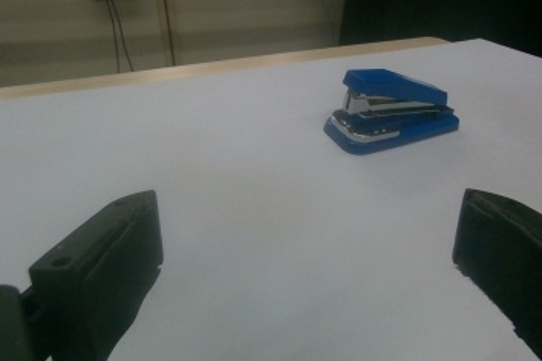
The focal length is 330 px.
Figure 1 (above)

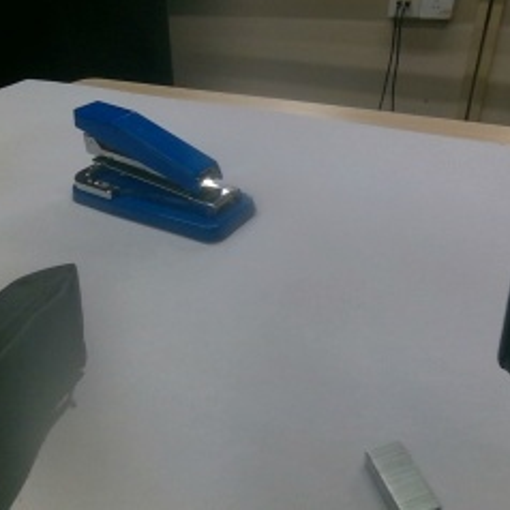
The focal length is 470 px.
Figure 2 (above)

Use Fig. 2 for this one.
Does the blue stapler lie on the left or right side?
left
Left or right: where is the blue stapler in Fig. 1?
right
